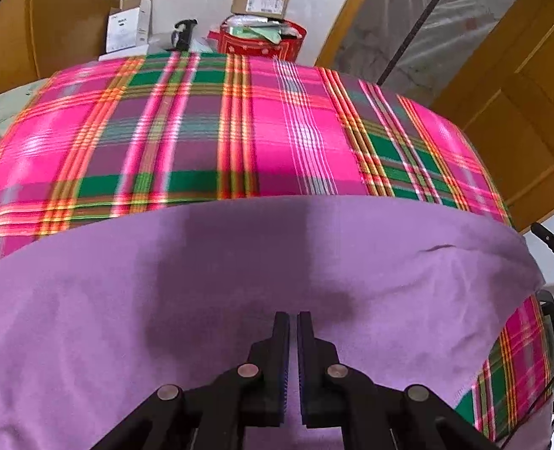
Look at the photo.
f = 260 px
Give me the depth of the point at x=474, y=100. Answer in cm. 95.2 cm
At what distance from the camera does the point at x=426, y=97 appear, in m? 1.327 m
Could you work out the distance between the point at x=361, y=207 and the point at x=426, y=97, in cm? 165.8 cm
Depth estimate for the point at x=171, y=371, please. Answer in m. 0.115 m
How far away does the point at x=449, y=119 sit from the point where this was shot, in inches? 45.7 in
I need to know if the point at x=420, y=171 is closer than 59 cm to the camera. Yes
